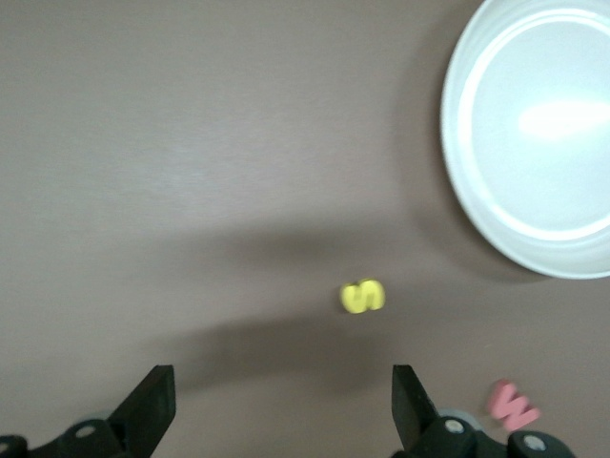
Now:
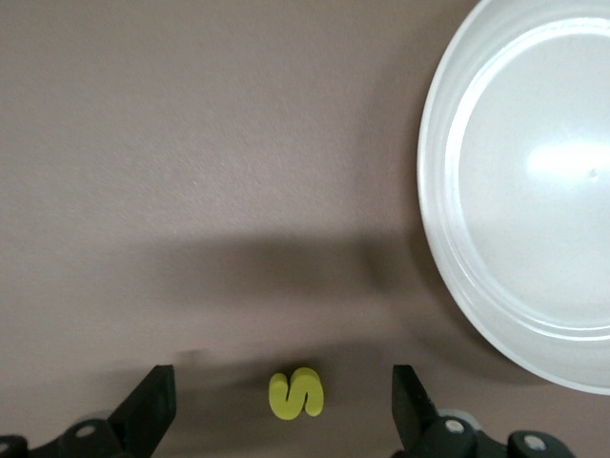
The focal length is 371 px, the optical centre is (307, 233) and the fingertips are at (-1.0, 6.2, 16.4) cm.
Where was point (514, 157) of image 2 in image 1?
[509, 116]
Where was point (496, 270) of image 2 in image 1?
[509, 206]
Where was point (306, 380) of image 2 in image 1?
[369, 284]
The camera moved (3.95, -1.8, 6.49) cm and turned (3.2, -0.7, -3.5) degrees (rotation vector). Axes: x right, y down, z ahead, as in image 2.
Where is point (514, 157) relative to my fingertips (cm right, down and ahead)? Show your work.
Same point in image 1: (509, 116)
Lens distortion: small
Corrected for the turn = (509, 116) rotated by (-3.2, 0.7, 3.5) degrees = (518, 150)
Shift in y = 150 − 157 = -7 px, too small to triangulate
Depth ≈ 17.8 cm
Right of the camera = (x − centre x) × depth / focal length = (514 − 307) × 17.8 / 371 = 9.9 cm
Down from the camera = (y − centre y) × depth / focal length = (157 − 233) × 17.8 / 371 = -3.6 cm
Offset = (right, down, depth) − fingertips = (9.9, -3.6, 17.8) − (-1.0, 6.2, 16.4) = (10.9, -9.8, 1.4) cm
Would the fingertips close on that exact spot? no
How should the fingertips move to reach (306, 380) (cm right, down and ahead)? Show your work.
Same point in image 1: (369, 284)
Lens distortion: small
Corrected for the turn = (369, 284) rotated by (-3.2, 0.7, 3.5) degrees = (370, 309)
Shift in y = 309 − 380 = -71 px
Pixels from centre = 309 − 233 = 76 px
Depth = (focal length × move down − pixels from centre × move ahead) / shift = (371 × (-1.8) − 76 × 6.49) / (-71) = (-667.8 − 493.24) / (-71) = -1161.04 / (-71) = 16.4 cm
Right of the camera = (x − centre x) × depth / focal length = (306 − 307) × 16.4 / 371 = 0.0 cm
Down from the camera = (y − centre y) × depth / focal length = (380 − 233) × 16.4 / 371 = 6.5 cm
Offset = (right, down, depth) − fingertips = (0.0, 6.5, 16.4) − (-1.0, 6.2, 16.4) = (1.0, 0.3, 0.0) cm
Would the fingertips close on that exact spot? yes
